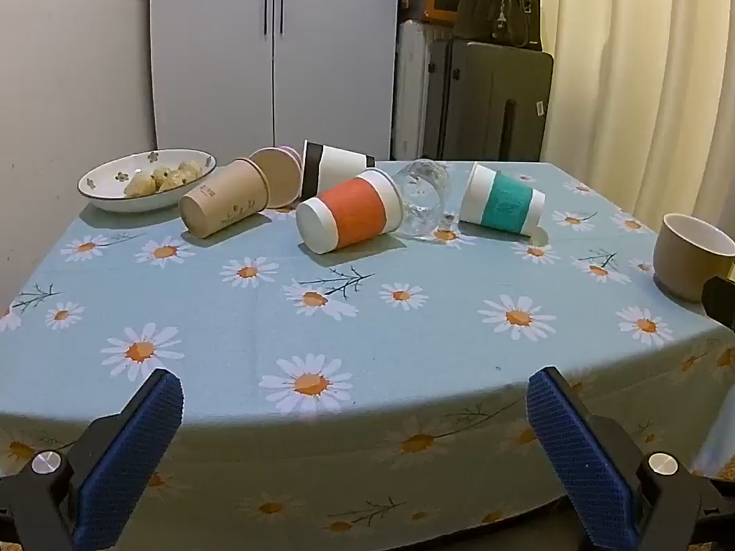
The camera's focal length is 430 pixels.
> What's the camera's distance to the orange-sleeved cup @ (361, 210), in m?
Approximately 0.419 meters.
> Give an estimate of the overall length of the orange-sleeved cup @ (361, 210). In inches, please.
It's about 4.3 inches long.
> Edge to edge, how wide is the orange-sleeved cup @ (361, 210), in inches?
About 2.4 inches.
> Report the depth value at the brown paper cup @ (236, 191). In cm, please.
It's about 45.1 centimeters away.
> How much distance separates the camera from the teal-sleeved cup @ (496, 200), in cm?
Close to 46.1 centimeters.
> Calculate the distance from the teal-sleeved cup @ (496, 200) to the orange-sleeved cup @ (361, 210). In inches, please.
They're about 6.2 inches apart.
